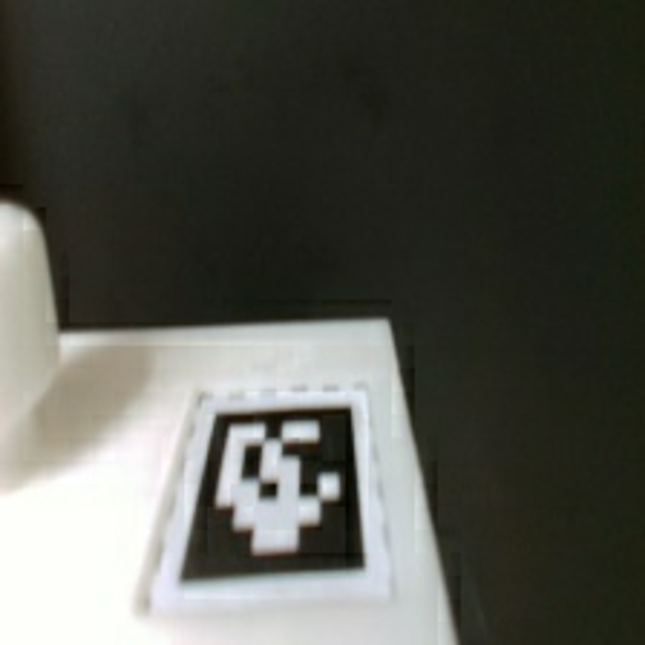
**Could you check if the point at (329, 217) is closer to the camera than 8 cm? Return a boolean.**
false

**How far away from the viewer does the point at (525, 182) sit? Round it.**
Close to 13 cm.

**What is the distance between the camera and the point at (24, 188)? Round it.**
Looks like 13 cm.

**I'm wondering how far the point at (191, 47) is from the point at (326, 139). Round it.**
About 4 cm apart.

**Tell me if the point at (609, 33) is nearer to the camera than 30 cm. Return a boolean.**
true

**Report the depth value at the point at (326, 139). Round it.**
Around 13 cm.

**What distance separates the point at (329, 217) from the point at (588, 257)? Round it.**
About 8 cm.

